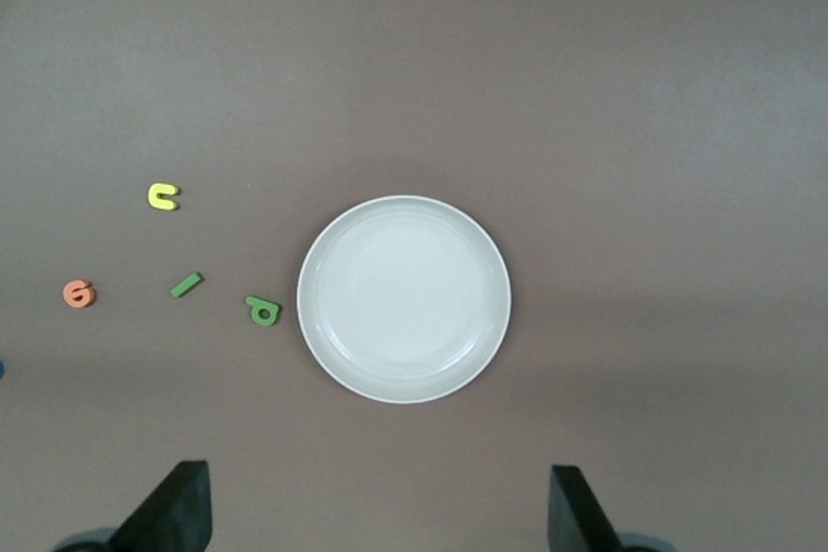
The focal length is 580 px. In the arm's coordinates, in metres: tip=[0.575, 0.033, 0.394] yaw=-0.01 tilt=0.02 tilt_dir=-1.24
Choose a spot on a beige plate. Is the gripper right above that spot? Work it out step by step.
Beige plate: pixel (403, 300)
Spot straight below the gripper: (404, 275)
Gap right in the picture ≈ -0.002 m
Gap up in the picture ≈ -0.025 m
Picture right, in the arm's axes = (cos(yaw), sin(yaw)) = (cos(-0.01), sin(-0.01)) = (1.000, -0.010)
Picture up, in the arm's axes = (-sin(yaw), cos(yaw)) = (0.010, 1.000)
Move = gap right * picture right + gap up * picture up = -0.002 * (1.000, -0.010) + (-0.025) * (0.010, 1.000) = (-0.002, -0.025) m
New position = tip + move = (0.575, 0.033) + (-0.002, -0.025) = (0.573, 0.008) m
Distance to move = sqrt((-0.002)^2 + (-0.025)^2) = 0.025 m
Lined up (within 0.02 m)? 0.025 >= 0.02, so no
